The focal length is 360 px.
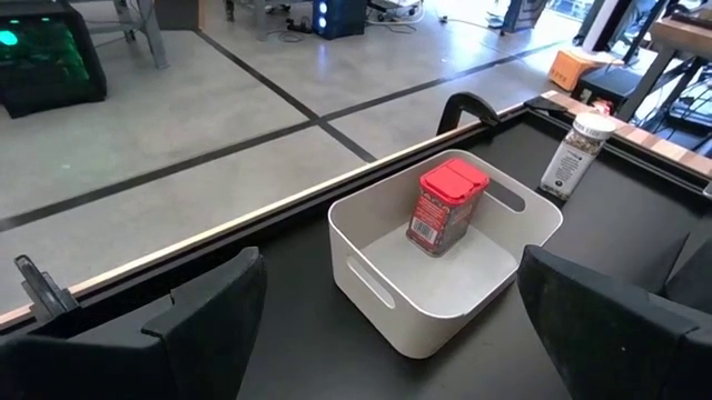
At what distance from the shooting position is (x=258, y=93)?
2639 millimetres

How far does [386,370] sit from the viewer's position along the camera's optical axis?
28.8cm

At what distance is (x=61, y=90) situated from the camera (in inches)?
90.76

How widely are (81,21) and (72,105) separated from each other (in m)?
0.52

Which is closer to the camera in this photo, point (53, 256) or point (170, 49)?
point (53, 256)

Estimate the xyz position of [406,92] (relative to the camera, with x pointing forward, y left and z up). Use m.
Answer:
(2.847, -0.375, 0.874)

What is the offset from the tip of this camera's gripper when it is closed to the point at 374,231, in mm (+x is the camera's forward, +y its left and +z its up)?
(271, -6, -11)

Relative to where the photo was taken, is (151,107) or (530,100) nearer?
(530,100)

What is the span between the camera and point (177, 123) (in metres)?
2.25

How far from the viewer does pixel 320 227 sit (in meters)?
0.40

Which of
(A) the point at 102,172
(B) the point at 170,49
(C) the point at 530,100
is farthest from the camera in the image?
(B) the point at 170,49

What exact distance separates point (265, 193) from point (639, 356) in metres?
1.83

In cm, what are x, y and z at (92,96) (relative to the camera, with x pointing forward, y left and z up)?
(241.5, 180.7, 72.7)

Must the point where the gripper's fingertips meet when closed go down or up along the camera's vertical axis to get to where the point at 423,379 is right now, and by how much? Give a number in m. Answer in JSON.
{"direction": "down", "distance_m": 0.122}

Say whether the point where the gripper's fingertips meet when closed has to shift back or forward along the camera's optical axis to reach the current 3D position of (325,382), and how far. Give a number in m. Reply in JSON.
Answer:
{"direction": "forward", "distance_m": 0.167}

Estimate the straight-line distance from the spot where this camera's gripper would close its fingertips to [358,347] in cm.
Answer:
21.7

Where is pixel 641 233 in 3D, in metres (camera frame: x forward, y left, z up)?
(0.446, -0.354, -0.039)

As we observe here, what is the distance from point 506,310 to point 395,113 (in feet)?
7.75

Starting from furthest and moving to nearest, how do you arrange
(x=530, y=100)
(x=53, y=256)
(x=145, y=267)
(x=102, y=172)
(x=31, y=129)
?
(x=31, y=129) → (x=102, y=172) → (x=53, y=256) → (x=530, y=100) → (x=145, y=267)

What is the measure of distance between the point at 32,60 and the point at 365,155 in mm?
2082

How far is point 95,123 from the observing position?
2191 millimetres

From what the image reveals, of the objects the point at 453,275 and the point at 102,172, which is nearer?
the point at 453,275

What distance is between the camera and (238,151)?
207.8cm

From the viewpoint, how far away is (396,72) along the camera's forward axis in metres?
3.13

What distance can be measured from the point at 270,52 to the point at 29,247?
241.7cm

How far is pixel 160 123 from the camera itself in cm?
224.0

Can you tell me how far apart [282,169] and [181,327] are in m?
1.98
